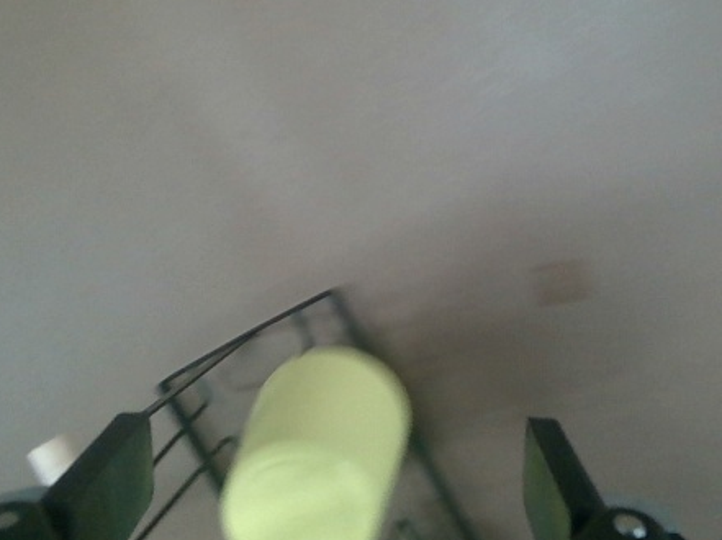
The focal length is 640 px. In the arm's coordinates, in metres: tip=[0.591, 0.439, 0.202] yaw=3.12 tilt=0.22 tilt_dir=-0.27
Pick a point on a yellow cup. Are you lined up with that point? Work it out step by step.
Yellow cup: pixel (310, 480)
Where the gripper would land: (439, 281)
Offset right in the picture ≈ -0.030 m
Offset up in the picture ≈ -0.047 m
Picture right, in the arm's axes = (cos(yaw), sin(yaw)) = (cos(3.12), sin(3.12)) = (-1.000, 0.022)
Picture up, in the arm's axes = (-sin(yaw), cos(yaw)) = (-0.022, -1.000)
Move = offset right × picture right + offset up × picture up = -0.030 × (-1.000, 0.022) + (-0.047) × (-0.022, -1.000) = (0.031, 0.046) m
New position = tip + move = (0.591, 0.439) + (0.031, 0.046) = (0.622, 0.485) m
Distance to move = √(0.031² + 0.046²) = 0.055 m
Lined up (within 0.02 m)? 0.055 ≥ 0.02, so no
